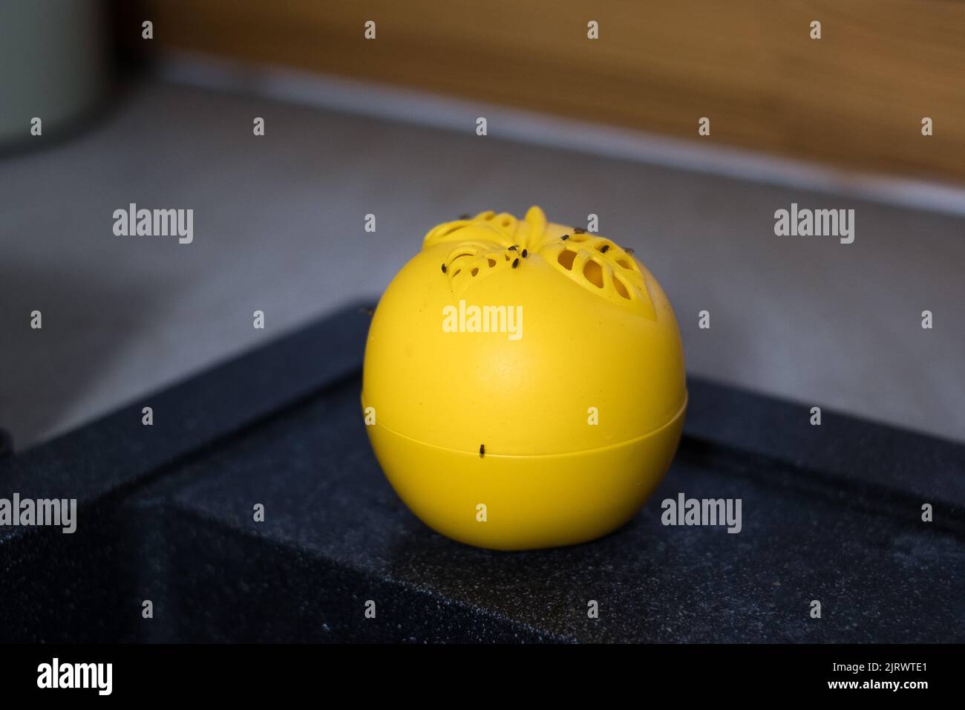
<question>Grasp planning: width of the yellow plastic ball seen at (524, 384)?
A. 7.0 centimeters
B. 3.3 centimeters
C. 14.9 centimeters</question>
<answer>A.</answer>
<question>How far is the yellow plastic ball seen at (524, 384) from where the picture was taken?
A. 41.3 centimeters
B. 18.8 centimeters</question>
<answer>A.</answer>
